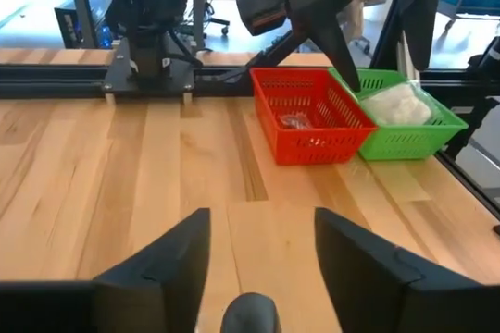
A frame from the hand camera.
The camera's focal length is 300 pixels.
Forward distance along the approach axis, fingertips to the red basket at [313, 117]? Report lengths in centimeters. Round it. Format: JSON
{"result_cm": 34}

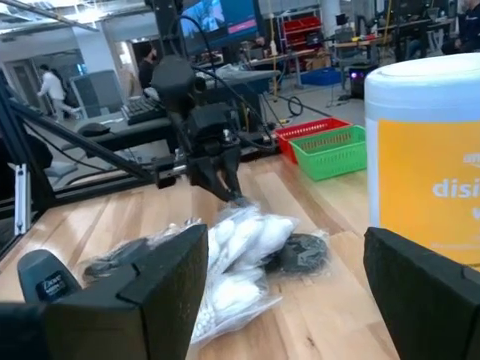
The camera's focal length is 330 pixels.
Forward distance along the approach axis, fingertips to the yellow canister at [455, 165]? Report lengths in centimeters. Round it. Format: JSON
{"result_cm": 10}

